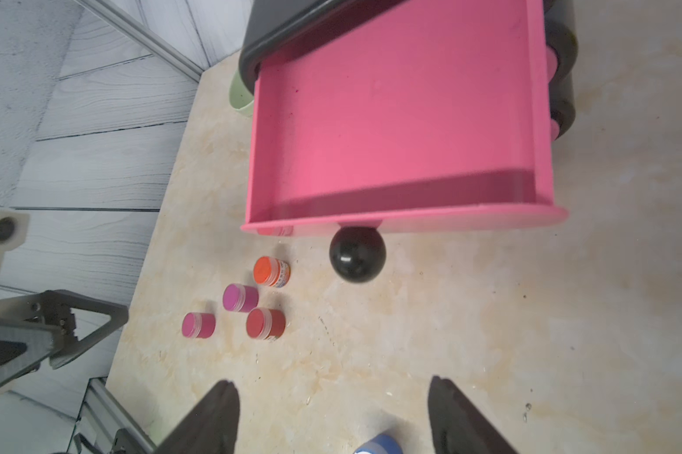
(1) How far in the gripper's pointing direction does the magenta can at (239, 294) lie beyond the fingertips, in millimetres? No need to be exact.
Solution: About 221 millimetres.
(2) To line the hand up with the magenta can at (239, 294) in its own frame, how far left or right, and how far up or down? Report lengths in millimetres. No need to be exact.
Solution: Left: 120 millimetres / down: 157 millimetres.
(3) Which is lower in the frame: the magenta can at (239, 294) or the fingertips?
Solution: The fingertips.
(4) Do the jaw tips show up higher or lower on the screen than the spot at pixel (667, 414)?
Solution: Higher.
